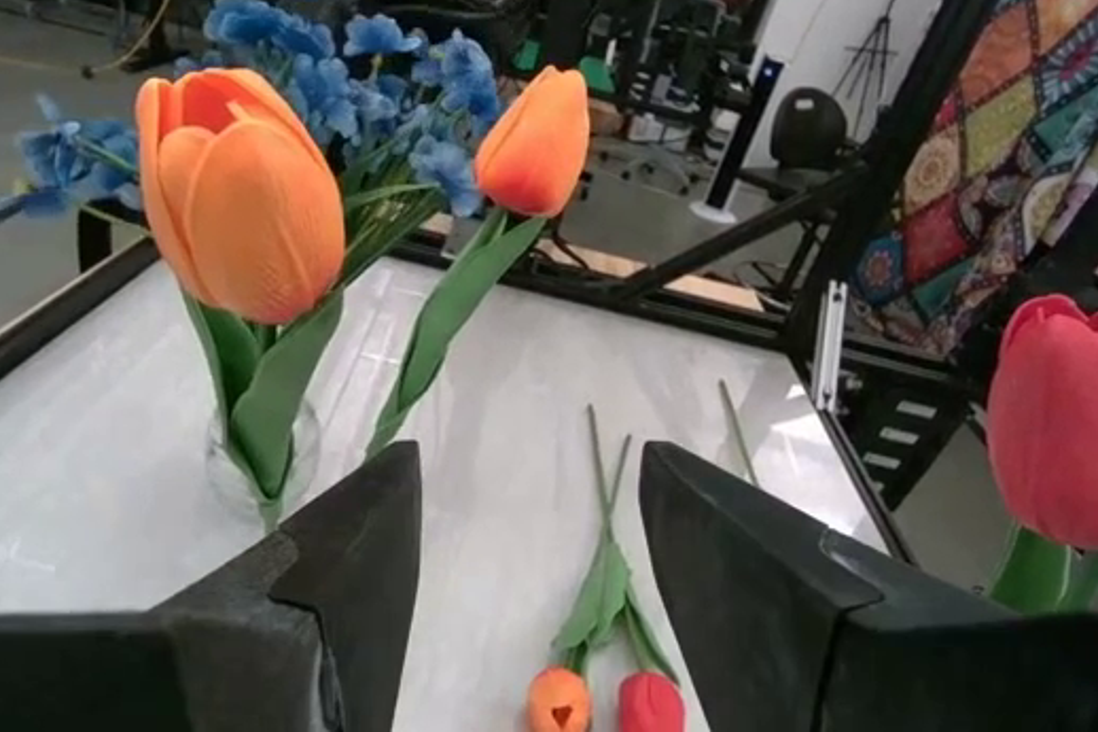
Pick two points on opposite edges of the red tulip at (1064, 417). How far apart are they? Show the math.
Real span: about 4.5 cm
Edge pixels: (1064, 298), (1064, 542)
Span in pixels = 542 - 298 = 244 px
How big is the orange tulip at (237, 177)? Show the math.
Real span: about 4.3 cm
Edge pixels: (219, 71), (263, 322)
Span in pixels = sqrt((263 - 219)^2 + (322 - 71)^2) = 255 px
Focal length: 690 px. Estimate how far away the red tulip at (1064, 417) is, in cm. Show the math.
Distance = focal length * real span / span in pixels = 690 * 4.5 / 244 = 12.7 cm
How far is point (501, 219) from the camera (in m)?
0.225
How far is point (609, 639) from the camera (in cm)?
44.0
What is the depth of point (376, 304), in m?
0.738
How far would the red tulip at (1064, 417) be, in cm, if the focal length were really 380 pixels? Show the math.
Distance = focal length * real span / span in pixels = 380 * 4.5 / 244 = 7.0 cm
